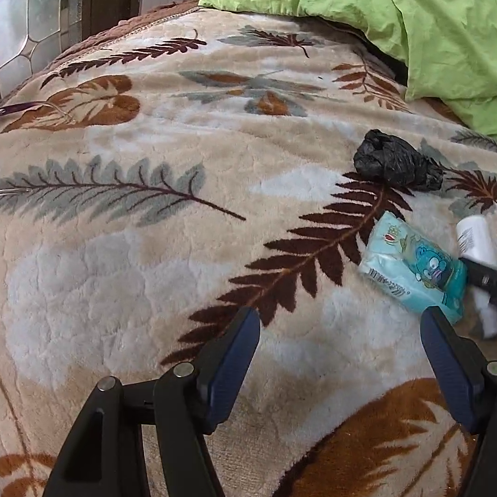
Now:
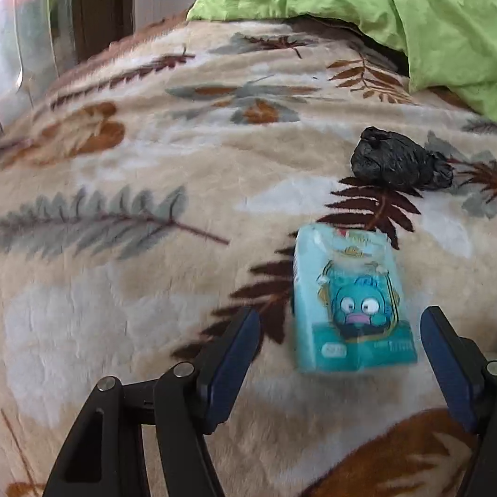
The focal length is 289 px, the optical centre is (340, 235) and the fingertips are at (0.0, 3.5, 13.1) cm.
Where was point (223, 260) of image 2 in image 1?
[240, 235]
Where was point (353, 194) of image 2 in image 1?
[354, 188]
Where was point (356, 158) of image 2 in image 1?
[359, 156]
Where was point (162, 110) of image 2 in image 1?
[177, 91]
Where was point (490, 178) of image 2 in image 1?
[474, 186]
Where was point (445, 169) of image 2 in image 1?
[437, 173]
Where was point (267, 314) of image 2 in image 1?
[279, 285]
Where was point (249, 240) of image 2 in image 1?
[263, 219]
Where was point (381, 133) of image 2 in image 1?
[384, 136]
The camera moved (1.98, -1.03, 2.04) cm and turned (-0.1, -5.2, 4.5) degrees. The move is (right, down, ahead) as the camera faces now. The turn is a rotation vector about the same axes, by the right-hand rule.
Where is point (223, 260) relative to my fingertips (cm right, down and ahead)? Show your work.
In image 1: (240, 235)
Lens distortion: small
Corrected for the turn = (240, 235) rotated by (0.1, 5.2, -4.5) degrees = (269, 241)
Shift in x = 269 − 223 = 46 px
Pixels from centre = 269 − 340 = -71 px
Depth = (focal length × move right − pixels from centre × move ahead) ÷ shift = (289 × 1.98 − (-71) × 2.04) ÷ 46 = (572.22 − (-144.84)) ÷ 46 = 717.06 ÷ 46 = 15.6 cm
Right of the camera ≈ -6.7 cm
Down from the camera ≈ 1.5 cm
From the fingertips = (right, down, depth) − fingertips = (-6.7, 1.5, 15.6) − (0.0, 3.5, 13.1) = (-6.7, -2.0, 2.5) cm
Would closing now pinch that exact spot? no
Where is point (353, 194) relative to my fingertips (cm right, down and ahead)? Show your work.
In image 1: (354, 188)
Lens distortion: small
Corrected for the turn = (354, 188) rotated by (0.1, 5.2, -4.5) degrees = (377, 185)
Shift in x = 377 − 353 = 24 px
Pixels from centre = 377 − 340 = 37 px
Depth = (focal length × move right − pixels from centre × move ahead) ÷ shift = (289 × 1.98 − 37 × 2.04) ÷ 24 = (572.22 − 75.48) ÷ 24 = 496.74 ÷ 24 = 20.7 cm
Right of the camera = (x − centre x) × depth ÷ focal length = (353 − 340) × 20.7 ÷ 289 = 0.9 cm
Down from the camera = (y − centre y) × depth ÷ focal length = (194 − 235) × 20.7 ÷ 289 = -2.9 cm
From the fingertips = (right, down, depth) − fingertips = (0.9, -2.9, 20.7) − (0.0, 3.5, 13.1) = (0.9, -6.4, 7.6) cm
Would closing now pinch that exact spot? no
